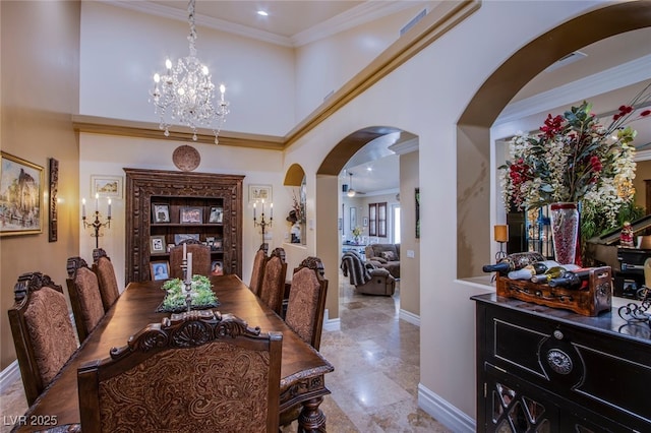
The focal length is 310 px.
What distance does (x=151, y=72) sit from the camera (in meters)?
5.06

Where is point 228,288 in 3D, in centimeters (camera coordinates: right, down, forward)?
(-104, 77, 330)

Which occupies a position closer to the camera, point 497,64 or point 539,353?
point 539,353

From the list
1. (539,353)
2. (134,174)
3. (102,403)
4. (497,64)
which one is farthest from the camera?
(134,174)

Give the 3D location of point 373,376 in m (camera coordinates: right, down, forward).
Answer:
(0.47, 1.57, 3.01)

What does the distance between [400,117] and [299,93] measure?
3583 millimetres

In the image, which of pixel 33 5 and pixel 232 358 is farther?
pixel 33 5

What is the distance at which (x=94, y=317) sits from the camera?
2.34 meters

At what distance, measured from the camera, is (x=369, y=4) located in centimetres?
393

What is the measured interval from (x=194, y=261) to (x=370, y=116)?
113 inches

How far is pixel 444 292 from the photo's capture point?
2258mm

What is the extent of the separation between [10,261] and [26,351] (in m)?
2.22

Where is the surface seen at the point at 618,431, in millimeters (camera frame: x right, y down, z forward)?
(1059, 776, 1109)

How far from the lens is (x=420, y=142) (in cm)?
250

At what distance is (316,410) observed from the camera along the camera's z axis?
1501 mm

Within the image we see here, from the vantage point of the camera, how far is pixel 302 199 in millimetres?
5859

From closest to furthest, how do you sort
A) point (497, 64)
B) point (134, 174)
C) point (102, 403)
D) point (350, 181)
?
point (102, 403) → point (497, 64) → point (134, 174) → point (350, 181)

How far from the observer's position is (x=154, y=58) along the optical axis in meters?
5.07

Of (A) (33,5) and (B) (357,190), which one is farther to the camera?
(B) (357,190)

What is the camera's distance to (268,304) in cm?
290

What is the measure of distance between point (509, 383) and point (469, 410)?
76 cm

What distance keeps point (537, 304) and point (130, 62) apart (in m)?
6.12

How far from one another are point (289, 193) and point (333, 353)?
10.7ft
